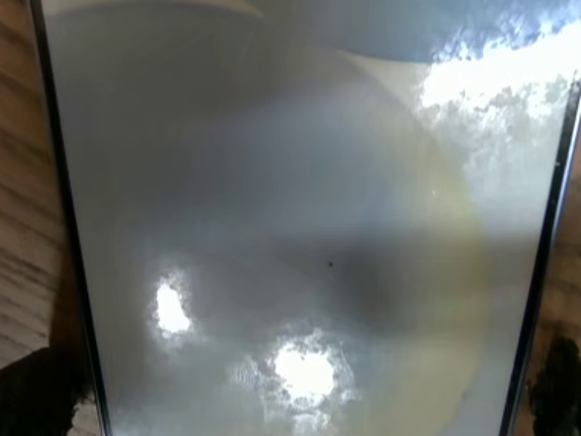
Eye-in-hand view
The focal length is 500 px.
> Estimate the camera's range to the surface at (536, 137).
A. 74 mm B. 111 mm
A. 74 mm
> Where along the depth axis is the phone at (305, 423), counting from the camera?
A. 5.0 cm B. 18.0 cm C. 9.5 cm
C. 9.5 cm
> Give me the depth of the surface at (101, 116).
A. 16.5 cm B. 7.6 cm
B. 7.6 cm
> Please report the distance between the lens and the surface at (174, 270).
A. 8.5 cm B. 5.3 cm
A. 8.5 cm
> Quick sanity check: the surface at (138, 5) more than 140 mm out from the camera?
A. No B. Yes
A. No
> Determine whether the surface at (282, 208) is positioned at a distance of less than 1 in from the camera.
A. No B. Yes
A. No
